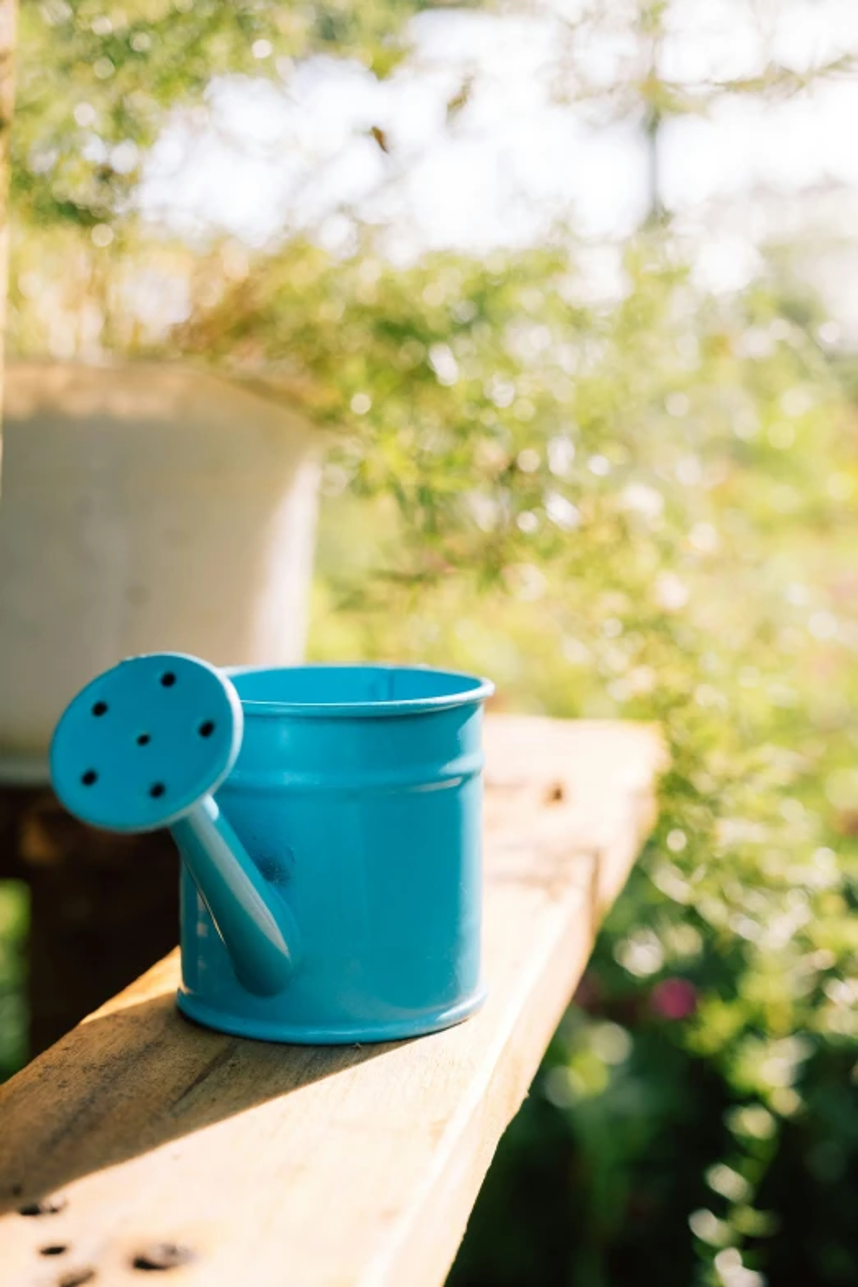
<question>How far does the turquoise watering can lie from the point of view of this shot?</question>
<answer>0.654 metres.</answer>
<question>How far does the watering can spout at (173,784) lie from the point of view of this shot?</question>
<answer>0.580 metres.</answer>
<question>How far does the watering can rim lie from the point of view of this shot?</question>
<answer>0.648 metres.</answer>
